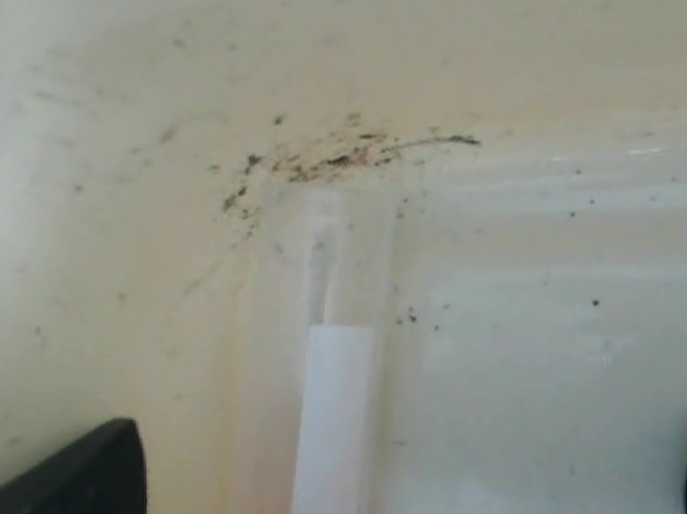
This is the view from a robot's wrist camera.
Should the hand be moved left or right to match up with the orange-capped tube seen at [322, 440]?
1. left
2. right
1
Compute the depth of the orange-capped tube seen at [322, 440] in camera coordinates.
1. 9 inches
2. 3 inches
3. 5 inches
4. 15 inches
3
